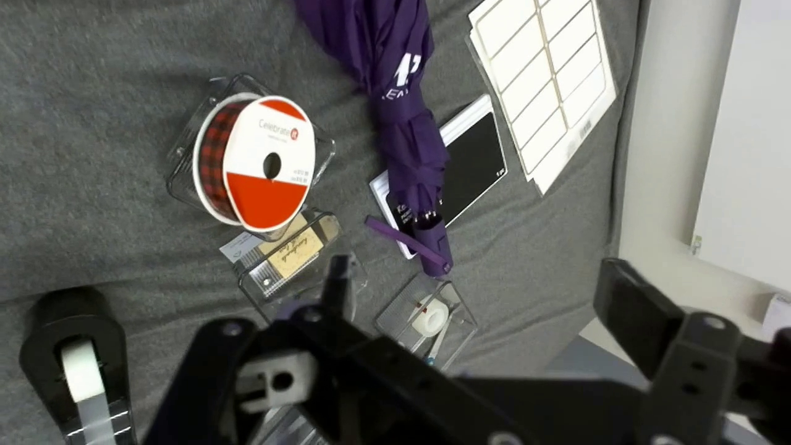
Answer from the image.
To place the white tape roll at pixel (429, 322) at the ribbon spool at pixel (254, 155), the robot would have to move it horizontally to the left in the image.
the on-screen vertical direction for getting the white tape roll at pixel (429, 322) to the ribbon spool at pixel (254, 155) is up
Judged by distance to the camera, the white tape roll at pixel (429, 322) versus the ribbon spool at pixel (254, 155) is farther.
